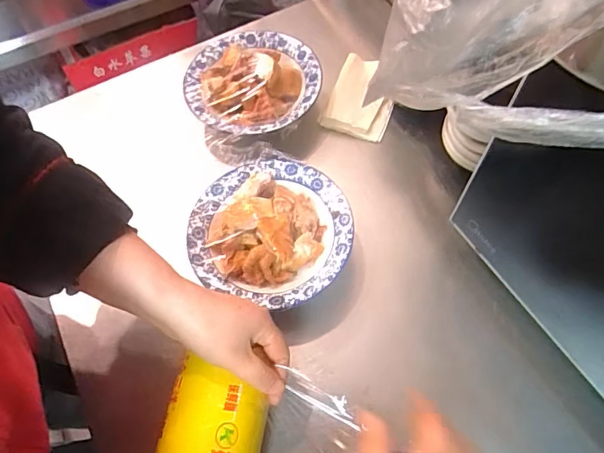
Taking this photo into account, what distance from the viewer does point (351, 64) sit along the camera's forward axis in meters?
0.596

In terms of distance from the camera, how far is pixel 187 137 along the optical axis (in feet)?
2.309

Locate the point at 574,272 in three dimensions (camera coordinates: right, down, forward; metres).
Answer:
(0.370, 0.062, 0.592)

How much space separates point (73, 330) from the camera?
0.484 meters

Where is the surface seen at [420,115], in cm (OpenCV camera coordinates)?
(14.7, -13.7, 54.7)

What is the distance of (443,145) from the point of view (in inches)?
20.82

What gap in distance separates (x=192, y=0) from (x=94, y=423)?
95.2 cm

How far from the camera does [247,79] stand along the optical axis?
1.760 feet

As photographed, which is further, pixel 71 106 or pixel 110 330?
pixel 71 106

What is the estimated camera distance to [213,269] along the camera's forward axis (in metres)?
0.457

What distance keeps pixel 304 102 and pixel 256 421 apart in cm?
36.0

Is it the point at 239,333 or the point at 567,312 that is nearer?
the point at 239,333

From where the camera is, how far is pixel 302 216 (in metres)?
0.467

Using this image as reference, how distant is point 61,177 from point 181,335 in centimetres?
14.4

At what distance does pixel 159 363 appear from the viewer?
462 mm

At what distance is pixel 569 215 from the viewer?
557mm

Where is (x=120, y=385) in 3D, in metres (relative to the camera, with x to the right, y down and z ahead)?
(-0.182, 0.159, 0.455)

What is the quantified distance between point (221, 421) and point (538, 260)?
0.480 meters

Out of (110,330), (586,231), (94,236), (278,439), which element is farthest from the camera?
(586,231)

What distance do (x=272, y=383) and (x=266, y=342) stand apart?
0.034 m

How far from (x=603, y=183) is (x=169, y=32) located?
1.020 m

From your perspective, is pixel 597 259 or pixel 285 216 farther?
pixel 597 259

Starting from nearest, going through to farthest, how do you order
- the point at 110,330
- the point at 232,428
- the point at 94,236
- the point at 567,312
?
the point at 94,236 → the point at 232,428 → the point at 110,330 → the point at 567,312
